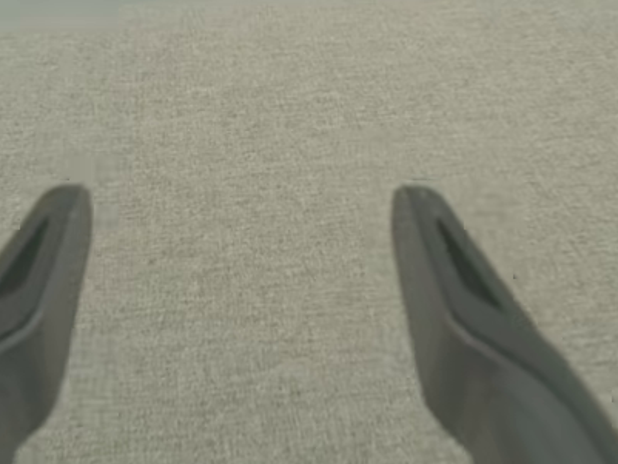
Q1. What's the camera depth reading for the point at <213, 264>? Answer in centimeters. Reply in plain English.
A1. Relative to the camera, the point at <213, 264> sits at a depth of 22.9 cm.

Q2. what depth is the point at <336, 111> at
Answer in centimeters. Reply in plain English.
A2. The distance between the lens and the point at <336, 111> is 29.2 cm.

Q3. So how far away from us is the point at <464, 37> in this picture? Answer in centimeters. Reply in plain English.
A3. The point at <464, 37> sits 34.4 cm from the camera.

